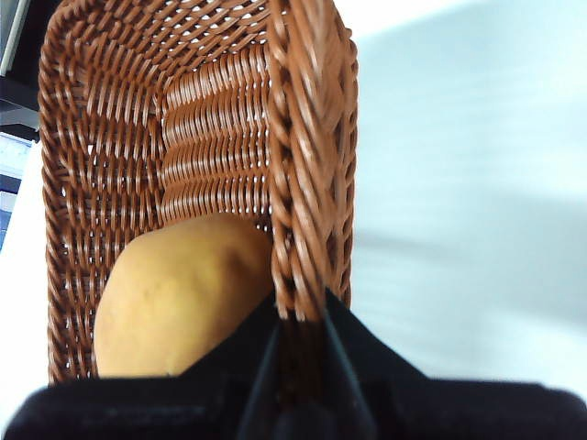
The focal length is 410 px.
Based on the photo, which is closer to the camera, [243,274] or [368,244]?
[243,274]

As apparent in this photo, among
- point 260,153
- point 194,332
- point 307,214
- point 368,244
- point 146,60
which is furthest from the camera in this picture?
point 368,244

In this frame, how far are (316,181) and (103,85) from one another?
0.19 metres

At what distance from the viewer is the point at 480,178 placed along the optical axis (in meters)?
0.27

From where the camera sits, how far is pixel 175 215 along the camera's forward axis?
23.7 cm

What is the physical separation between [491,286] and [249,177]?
159 millimetres

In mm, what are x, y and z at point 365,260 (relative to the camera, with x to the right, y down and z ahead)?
(48, 31, 306)

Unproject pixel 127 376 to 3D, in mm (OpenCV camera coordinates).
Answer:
(-59, 53, 140)

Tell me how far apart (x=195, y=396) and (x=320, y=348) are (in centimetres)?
5.3

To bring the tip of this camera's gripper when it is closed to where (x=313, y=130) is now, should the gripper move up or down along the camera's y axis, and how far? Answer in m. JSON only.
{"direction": "up", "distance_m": 0.049}

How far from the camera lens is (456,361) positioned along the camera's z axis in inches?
9.99

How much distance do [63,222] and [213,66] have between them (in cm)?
11.8

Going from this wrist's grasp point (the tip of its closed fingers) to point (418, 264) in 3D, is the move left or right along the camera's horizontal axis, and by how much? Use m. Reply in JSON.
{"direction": "right", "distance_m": 0.080}

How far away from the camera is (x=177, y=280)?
14.2 centimetres

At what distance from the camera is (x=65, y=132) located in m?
0.23

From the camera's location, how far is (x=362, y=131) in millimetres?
333

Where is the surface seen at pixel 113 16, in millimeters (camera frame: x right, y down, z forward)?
(-99, -107, 220)

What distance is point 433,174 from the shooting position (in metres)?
0.29

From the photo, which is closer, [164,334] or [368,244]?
[164,334]

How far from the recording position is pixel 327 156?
0.366 ft

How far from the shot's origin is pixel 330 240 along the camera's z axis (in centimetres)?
12.2

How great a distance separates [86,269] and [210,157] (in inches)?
3.64

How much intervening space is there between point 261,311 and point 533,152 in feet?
0.71

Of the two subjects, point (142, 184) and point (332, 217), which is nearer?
point (332, 217)

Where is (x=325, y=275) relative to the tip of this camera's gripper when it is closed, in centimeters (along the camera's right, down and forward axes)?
(0.7, -1.1, -2.2)

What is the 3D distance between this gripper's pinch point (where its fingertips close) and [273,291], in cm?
1.4

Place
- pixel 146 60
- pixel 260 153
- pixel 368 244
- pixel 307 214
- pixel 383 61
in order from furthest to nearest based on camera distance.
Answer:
pixel 383 61 > pixel 368 244 > pixel 146 60 > pixel 260 153 > pixel 307 214
